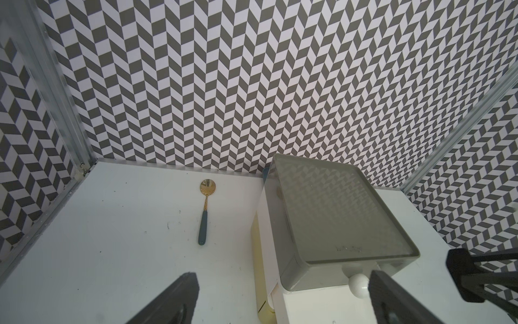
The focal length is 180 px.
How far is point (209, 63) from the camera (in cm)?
41.5
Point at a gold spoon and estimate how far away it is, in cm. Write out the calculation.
Position in the image: (207, 187)
Endpoints: (205, 239), (208, 179)
Size in the image = √((208 - 205)² + (239 - 179)²) = 60 px
True size ≈ 16.4 cm
Depth = focal length · true size / size in the image = 180 · 16.4 / 60 = 49.2 cm
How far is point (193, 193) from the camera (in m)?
0.49
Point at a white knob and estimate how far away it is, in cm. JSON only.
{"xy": [358, 281], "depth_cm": 24.6}
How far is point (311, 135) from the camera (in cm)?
60.2
